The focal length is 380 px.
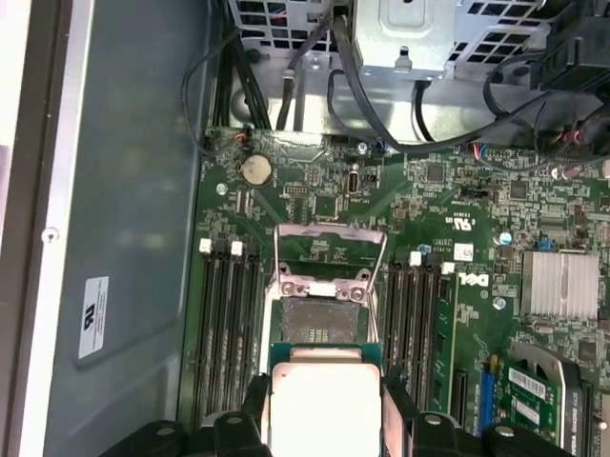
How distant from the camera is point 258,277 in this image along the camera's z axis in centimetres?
25.7

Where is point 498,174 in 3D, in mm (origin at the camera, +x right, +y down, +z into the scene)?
(135, -41, 261)

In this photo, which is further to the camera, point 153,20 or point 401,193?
point 401,193

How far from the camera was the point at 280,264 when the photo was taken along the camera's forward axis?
25.9 centimetres

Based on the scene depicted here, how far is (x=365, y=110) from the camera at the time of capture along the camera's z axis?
0.211 metres

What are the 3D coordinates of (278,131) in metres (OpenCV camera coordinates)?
(-0.018, -0.071, 0.265)

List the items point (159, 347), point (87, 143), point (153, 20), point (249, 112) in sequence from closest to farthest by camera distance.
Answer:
point (87, 143)
point (153, 20)
point (159, 347)
point (249, 112)

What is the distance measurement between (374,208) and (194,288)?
0.134 m

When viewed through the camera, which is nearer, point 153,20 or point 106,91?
point 106,91

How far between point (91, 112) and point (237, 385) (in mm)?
194

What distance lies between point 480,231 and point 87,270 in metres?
0.235

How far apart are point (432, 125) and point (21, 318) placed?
0.265 m

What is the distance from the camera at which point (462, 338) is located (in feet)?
0.837

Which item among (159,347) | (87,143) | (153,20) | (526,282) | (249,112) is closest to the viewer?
(87,143)

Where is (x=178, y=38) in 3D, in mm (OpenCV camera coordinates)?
(-70, -109, 209)

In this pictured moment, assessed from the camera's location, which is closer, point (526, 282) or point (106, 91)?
point (106, 91)

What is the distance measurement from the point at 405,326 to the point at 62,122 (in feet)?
0.723

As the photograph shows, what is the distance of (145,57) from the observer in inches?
6.60

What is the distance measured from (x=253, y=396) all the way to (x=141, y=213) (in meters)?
0.103

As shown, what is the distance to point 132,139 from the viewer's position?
16.2 cm

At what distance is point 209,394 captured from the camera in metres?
0.253

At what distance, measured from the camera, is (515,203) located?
0.259 meters

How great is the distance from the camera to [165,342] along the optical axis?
0.229 metres
